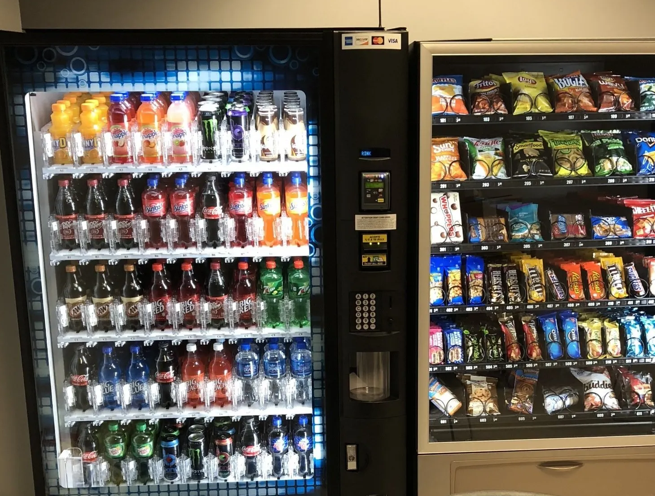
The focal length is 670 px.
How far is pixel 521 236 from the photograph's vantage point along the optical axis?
258cm

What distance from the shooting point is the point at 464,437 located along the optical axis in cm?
253

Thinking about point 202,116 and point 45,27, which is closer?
point 202,116

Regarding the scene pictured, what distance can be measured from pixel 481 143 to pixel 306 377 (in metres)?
1.14

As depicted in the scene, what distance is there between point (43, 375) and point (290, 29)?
1.53 metres

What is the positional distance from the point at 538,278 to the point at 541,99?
69cm

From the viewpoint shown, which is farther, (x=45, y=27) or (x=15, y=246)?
(x=45, y=27)

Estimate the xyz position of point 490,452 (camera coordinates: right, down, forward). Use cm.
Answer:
(62, 78, 249)

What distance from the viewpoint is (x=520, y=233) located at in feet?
8.49

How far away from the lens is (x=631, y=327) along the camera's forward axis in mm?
2647

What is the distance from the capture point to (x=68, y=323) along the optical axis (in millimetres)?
2576

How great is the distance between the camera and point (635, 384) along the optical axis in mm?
2672

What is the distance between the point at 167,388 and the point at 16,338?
2.18 ft

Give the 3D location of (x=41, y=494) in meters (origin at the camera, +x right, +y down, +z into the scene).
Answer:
(-1.07, 0.93, 2.52)

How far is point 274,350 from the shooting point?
2.64 meters

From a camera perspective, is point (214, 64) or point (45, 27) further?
point (45, 27)

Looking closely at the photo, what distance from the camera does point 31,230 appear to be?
2.40 meters

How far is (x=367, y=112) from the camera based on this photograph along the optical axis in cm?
226

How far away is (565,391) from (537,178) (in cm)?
93

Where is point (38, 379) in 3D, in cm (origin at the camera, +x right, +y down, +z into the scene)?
(-105, 48, 248)

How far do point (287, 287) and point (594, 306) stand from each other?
1.19 meters
